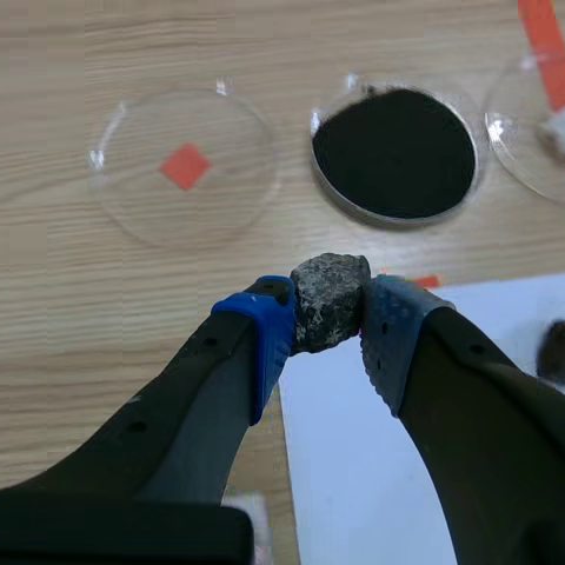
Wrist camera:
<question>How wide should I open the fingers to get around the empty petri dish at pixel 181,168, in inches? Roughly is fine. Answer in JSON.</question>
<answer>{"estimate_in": 4}</answer>
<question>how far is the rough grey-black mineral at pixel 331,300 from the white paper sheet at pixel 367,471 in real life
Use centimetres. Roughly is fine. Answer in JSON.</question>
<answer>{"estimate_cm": 9}</answer>
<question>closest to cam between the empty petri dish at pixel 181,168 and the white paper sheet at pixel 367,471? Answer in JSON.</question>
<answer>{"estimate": "white paper sheet"}</answer>
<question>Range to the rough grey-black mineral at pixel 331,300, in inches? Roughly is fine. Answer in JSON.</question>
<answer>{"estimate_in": 6}</answer>
